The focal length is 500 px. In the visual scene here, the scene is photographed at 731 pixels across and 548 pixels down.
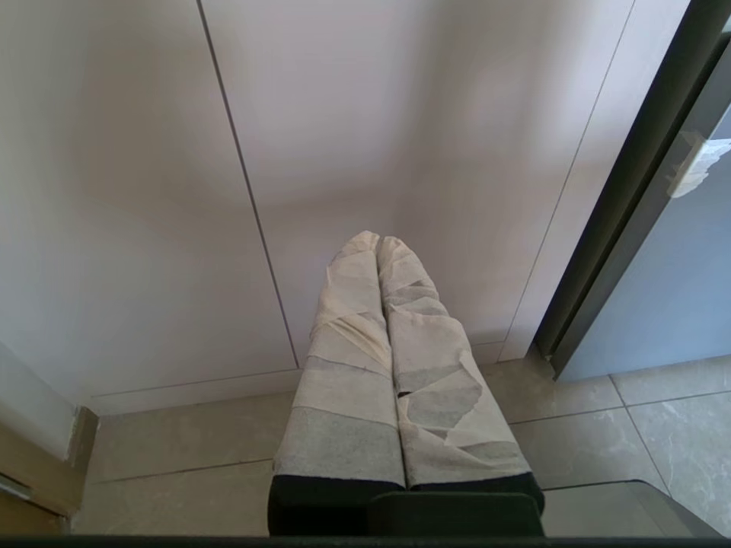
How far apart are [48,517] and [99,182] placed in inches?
25.58

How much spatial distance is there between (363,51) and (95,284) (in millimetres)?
515

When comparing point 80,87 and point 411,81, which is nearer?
point 80,87

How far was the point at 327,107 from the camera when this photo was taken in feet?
1.926

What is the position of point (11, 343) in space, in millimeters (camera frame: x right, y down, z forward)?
(-588, 116, 792)

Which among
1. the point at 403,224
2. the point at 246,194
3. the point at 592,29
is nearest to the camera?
the point at 592,29

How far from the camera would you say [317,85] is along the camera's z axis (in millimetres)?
563

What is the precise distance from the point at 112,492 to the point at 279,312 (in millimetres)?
535

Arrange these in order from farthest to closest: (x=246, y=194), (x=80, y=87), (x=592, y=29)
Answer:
(x=246, y=194), (x=592, y=29), (x=80, y=87)

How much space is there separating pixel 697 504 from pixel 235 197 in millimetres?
1051

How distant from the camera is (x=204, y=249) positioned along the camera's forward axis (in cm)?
72.6

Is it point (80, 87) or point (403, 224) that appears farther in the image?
point (403, 224)

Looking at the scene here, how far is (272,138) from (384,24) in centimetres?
18.1

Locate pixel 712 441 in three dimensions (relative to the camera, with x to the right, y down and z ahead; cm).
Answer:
(72.2, 35.0, 109.4)

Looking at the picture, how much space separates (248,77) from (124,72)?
0.417 feet

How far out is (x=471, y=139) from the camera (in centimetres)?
66.6

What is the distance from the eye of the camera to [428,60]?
1.856ft

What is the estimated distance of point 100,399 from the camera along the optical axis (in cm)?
99.7

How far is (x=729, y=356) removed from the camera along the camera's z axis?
1.208m

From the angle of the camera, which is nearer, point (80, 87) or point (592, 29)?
point (80, 87)

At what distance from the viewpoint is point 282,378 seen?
1080 mm

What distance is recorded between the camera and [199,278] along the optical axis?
0.775 metres

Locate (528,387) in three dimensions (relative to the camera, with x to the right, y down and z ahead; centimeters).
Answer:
(36.5, 25.6, 116.5)
